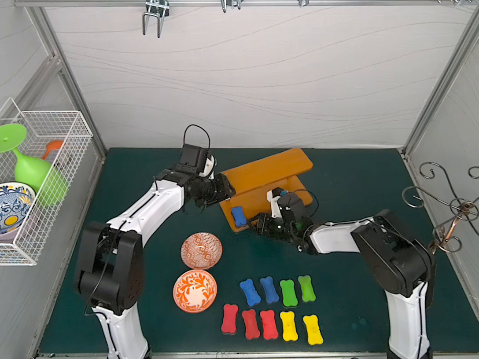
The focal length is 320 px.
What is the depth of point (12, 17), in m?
0.80
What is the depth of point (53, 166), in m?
0.66
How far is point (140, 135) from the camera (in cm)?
120.9
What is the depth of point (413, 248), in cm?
56.5
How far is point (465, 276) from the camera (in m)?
0.97
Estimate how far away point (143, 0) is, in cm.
79.7
